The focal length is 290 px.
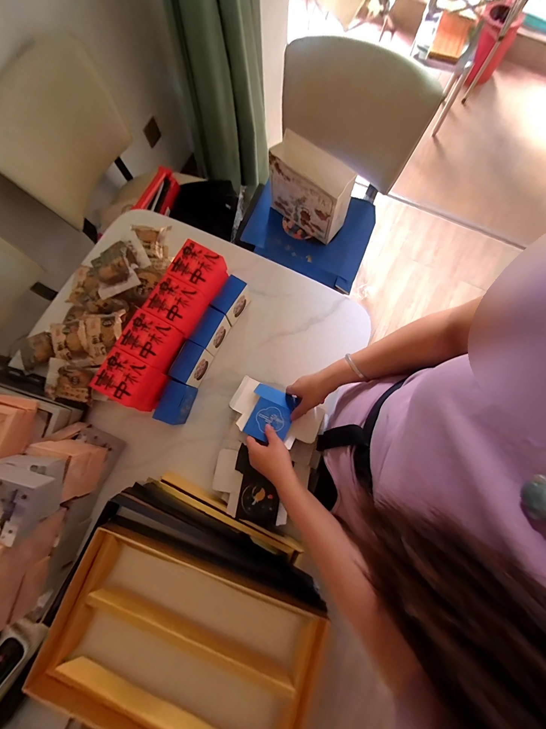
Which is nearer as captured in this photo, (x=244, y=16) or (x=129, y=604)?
(x=129, y=604)

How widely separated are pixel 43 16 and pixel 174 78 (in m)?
0.440

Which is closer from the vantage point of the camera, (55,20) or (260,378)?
(260,378)

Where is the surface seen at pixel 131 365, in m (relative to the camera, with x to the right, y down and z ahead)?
(-0.266, 0.002, 0.539)

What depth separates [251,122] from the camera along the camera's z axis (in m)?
1.176

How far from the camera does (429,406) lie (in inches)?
10.69

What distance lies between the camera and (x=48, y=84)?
81.4 centimetres

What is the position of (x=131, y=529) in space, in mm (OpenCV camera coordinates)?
(-236, 276, 479)

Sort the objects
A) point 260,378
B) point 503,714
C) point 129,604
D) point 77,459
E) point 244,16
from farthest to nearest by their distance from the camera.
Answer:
point 244,16 → point 260,378 → point 77,459 → point 129,604 → point 503,714

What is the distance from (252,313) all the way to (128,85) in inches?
48.53

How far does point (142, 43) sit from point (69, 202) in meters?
0.714

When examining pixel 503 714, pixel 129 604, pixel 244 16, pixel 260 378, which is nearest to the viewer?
pixel 503 714

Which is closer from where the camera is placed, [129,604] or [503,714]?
[503,714]

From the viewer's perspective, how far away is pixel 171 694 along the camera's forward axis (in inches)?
17.07

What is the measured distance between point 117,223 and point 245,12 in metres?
0.821

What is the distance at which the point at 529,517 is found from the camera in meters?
0.184

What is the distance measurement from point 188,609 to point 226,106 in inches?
61.82

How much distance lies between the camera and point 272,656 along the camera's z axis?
1.492 feet

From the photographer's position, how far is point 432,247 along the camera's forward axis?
4.821 feet

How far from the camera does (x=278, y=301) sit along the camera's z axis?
720 mm

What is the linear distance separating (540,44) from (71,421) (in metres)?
2.727

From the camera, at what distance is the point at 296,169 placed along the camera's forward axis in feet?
2.728

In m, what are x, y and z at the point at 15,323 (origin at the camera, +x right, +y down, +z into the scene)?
(-0.884, -0.141, 0.984)
